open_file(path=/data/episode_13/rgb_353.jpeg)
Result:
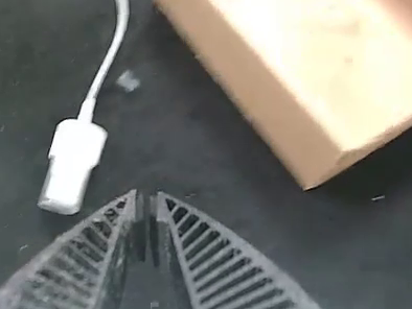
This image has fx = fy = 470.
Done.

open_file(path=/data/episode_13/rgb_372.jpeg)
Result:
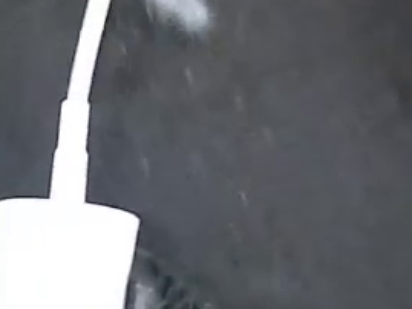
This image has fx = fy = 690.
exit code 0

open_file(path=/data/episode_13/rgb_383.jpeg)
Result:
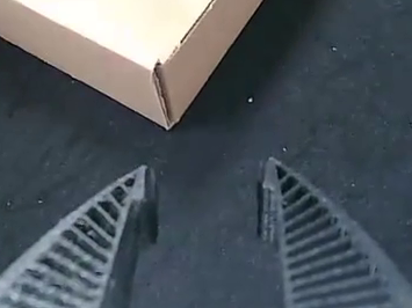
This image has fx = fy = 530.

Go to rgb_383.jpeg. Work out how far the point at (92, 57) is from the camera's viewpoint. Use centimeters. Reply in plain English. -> 20.4 centimetres or so.
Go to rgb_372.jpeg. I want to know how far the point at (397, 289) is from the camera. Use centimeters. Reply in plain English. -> It's roughly 12.9 centimetres from the lens.
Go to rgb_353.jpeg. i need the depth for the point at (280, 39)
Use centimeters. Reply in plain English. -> Approximately 28.4 centimetres.
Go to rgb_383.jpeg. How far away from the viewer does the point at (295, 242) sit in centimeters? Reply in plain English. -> Roughly 10.6 centimetres from the viewpoint.
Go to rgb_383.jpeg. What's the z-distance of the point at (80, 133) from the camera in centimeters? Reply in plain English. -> The camera is 23.4 centimetres from the point at (80, 133).
